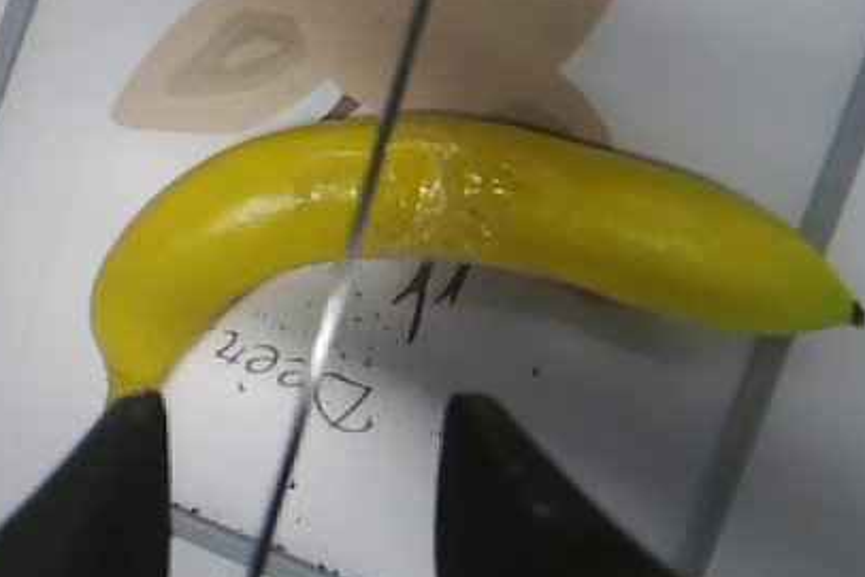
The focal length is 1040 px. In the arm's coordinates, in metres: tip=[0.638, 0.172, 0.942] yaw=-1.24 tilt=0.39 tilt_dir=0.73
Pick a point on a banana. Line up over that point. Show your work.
Banana: at (653, 237)
Spot straight below the gripper: (386, 303)
Gap right in the image ≈ 0.064 m
Gap up in the image ≈ 0.021 m
Image right, in the arm's axes = (cos(yaw), sin(yaw)) = (cos(-1.24), sin(-1.24)) = (0.325, -0.946)
Image up, in the arm's axes = (-sin(yaw), cos(yaw)) = (0.946, 0.325)
Move = gap right × image right + gap up × image up = 0.064 × (0.325, -0.946) + 0.021 × (0.946, 0.325) = (0.041, -0.054) m
Goal = tip + move = (0.638, 0.172) + (0.041, -0.054) = (0.679, 0.118) m
Distance to move = √(0.041² + (-0.054)²) = 0.068 m
Lined up before the move (within 0.02 m)? 0.068 ≥ 0.02, so no
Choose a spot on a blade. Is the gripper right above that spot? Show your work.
Blade: at (335, 303)
Spot straight below the gripper: (386, 303)
Gap right in the image ≈ -0.014 m
Gap up in the image ≈ -0.001 m
Image right, in the arm's axes = (cos(yaw), sin(yaw)) = (cos(-1.24), sin(-1.24)) = (0.325, -0.946)
Image up, in the arm's axes = (-sin(yaw), cos(yaw)) = (0.946, 0.325)
Move = gap right × image right + gap up × image up = -0.014 × (0.325, -0.946) + (-0.001) × (0.946, 0.325) = (-0.005, 0.013) m
Goal = tip + move = (0.638, 0.172) + (-0.005, 0.013) = (0.633, 0.185) m
Distance to move = √((-0.005)² + 0.013²) = 0.014 m
Lined up (within 0.02 m)? 0.014 < 0.02, so yes
